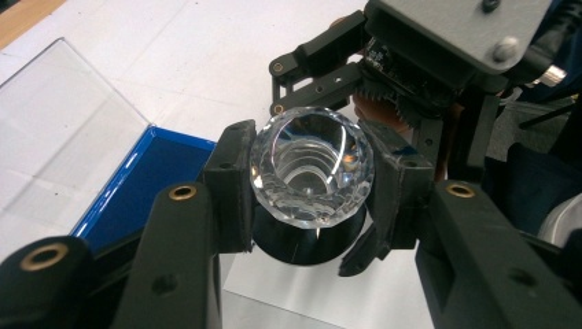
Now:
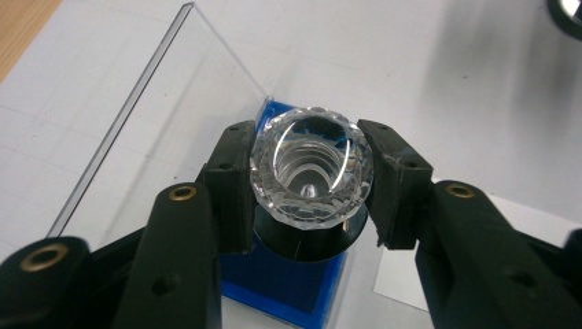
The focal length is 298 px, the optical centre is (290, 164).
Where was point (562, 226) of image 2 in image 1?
hidden
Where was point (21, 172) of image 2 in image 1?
out of view
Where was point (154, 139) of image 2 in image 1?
[45, 162]
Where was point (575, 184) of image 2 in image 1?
hidden
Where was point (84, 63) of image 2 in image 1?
out of view
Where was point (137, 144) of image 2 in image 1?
[28, 167]
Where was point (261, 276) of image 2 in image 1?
hidden
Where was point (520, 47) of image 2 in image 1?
hidden
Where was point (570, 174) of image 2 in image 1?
hidden
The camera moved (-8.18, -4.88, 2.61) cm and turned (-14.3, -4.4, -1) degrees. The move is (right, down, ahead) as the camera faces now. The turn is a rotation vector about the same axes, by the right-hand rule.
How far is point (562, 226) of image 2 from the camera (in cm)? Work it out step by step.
Match in image 1: hidden, so can't triangulate
Estimated depth ≈ 19.2 cm
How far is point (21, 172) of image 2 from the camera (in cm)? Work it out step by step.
Match in image 1: out of view, so can't triangulate
Estimated depth ≈ 22.7 cm
